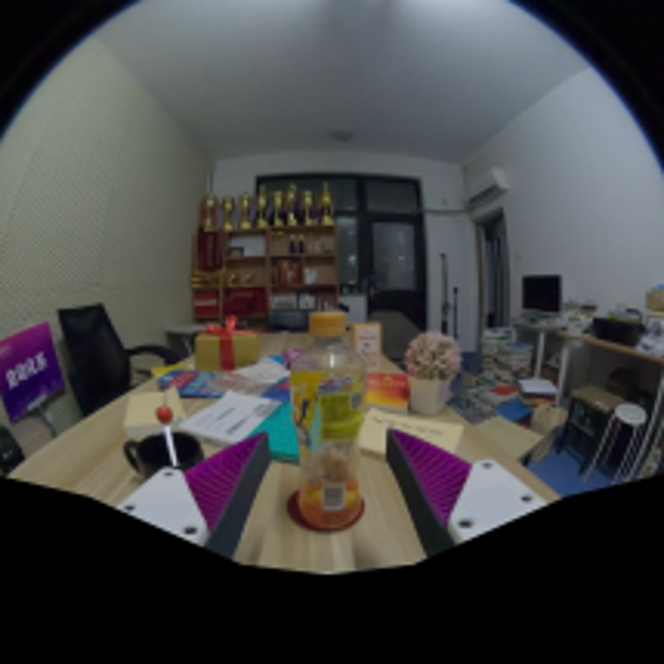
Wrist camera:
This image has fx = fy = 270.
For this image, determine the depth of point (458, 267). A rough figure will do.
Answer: 359 centimetres
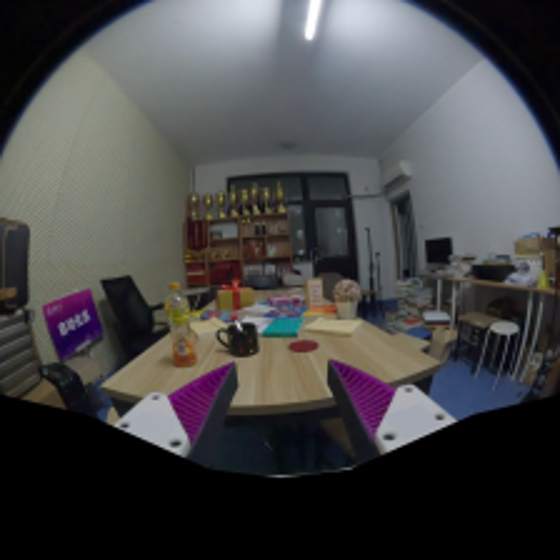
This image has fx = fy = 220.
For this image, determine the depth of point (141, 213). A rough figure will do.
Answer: 210 centimetres
